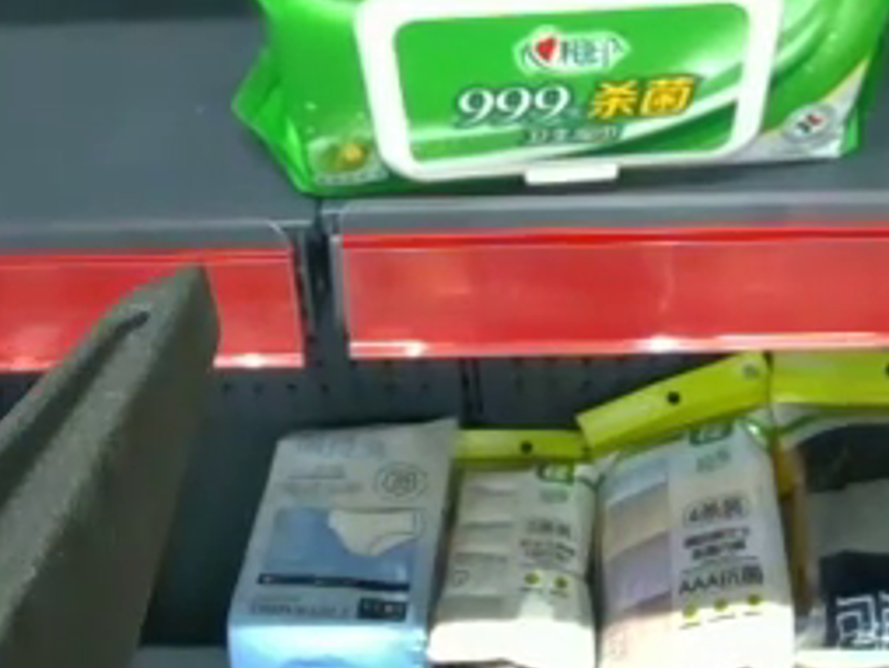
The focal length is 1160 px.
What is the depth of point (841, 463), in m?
0.694
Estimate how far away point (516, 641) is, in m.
0.678
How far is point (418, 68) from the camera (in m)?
0.307
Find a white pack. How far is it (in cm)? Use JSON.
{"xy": [516, 620], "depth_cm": 68.1}
